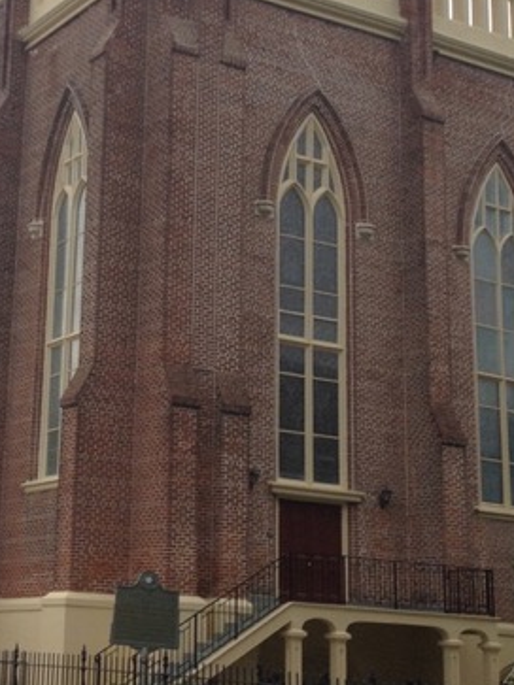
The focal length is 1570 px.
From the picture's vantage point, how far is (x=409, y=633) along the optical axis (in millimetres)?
27536

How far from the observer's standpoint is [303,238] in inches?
1121

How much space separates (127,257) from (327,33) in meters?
6.40

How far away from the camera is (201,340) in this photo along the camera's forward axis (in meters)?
25.6

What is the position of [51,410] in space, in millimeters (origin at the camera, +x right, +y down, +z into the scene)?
(-3690, 1228, 28209)

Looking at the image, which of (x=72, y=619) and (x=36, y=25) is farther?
(x=36, y=25)

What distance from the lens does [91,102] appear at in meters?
27.3

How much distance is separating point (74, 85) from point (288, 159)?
13.8ft

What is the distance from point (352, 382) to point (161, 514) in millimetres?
5310

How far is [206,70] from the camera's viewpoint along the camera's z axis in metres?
26.8

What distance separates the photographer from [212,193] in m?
26.3

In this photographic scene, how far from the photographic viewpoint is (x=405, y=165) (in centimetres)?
2981

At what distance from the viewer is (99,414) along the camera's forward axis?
2546cm

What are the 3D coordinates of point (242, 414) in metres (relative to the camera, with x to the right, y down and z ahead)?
(-0.24, 1.15, 25.45)

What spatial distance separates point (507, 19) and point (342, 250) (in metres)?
7.00

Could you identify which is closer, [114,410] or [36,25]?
[114,410]

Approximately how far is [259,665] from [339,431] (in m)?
5.29

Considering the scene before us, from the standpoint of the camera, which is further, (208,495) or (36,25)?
(36,25)

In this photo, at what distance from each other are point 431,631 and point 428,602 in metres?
0.59

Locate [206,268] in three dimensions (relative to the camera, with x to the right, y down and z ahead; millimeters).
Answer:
(-828, -1220, 25976)

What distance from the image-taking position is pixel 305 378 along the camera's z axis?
2784cm
